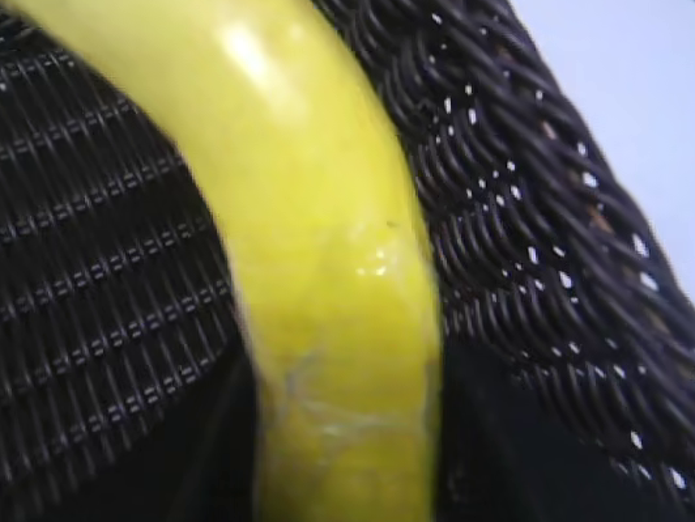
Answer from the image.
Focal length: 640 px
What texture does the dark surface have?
It has a woven, wicker-like texture.
The spot at 315,267 is how far from the camera? A rough figure will do.
It's about 0.09 metres away.
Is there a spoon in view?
No, there is no spoon in view.
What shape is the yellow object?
Long and curved
